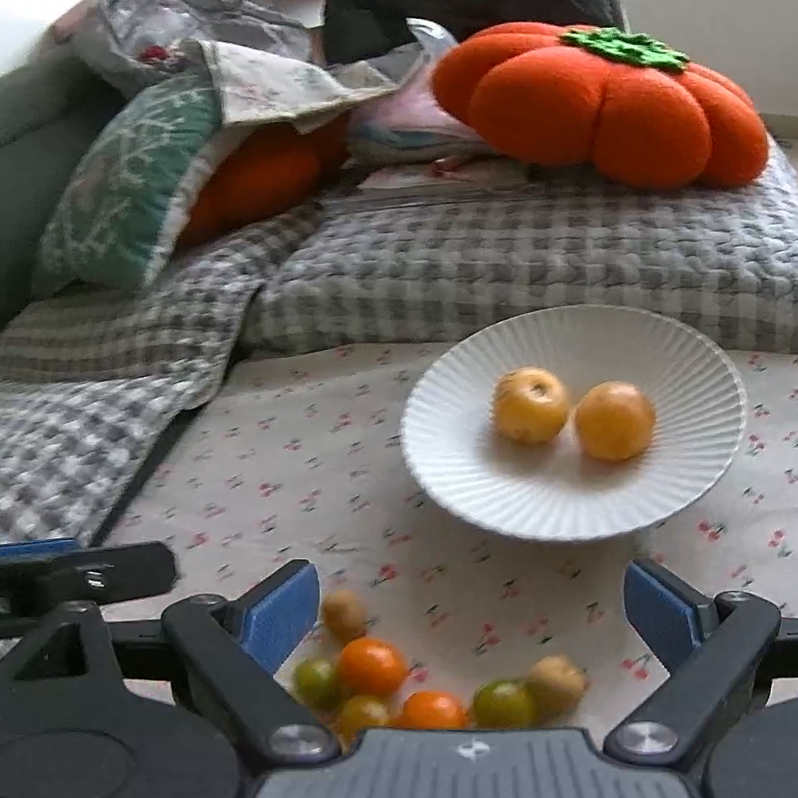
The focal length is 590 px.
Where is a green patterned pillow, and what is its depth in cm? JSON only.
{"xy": [121, 212], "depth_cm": 52.9}
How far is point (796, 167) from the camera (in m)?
1.650
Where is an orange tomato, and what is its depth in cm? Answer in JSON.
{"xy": [372, 666], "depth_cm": 27.4}
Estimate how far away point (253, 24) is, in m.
0.879
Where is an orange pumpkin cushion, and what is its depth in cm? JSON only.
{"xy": [618, 102], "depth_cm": 46.1}
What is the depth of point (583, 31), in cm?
58.5
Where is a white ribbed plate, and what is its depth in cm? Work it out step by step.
Pixel: (508, 488)
Opposite edges: (402, 423), (743, 423)
Span in pixels = 743 − 402 = 341 px
Actual span ≈ 21.0 cm
Depth = focal length × actual span ÷ span in pixels = 590 × 21.0 ÷ 341 = 36.3 cm
